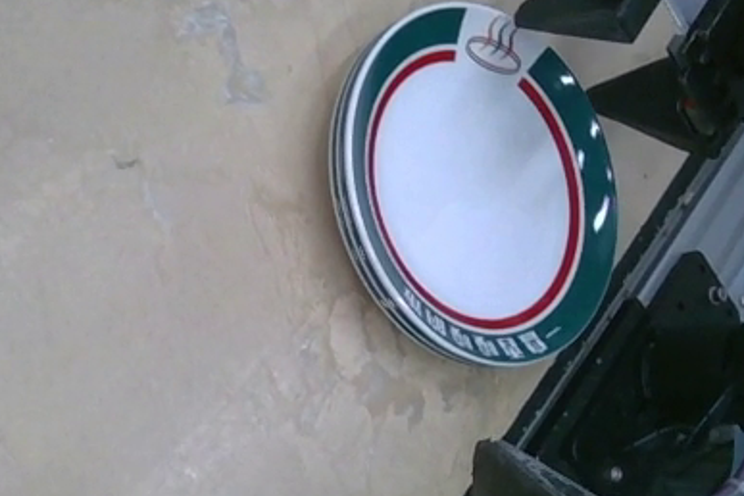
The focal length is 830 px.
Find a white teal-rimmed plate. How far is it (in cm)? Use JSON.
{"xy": [470, 148], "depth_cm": 47.9}
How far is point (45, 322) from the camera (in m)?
0.357
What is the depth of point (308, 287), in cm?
42.7
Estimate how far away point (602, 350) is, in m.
0.528
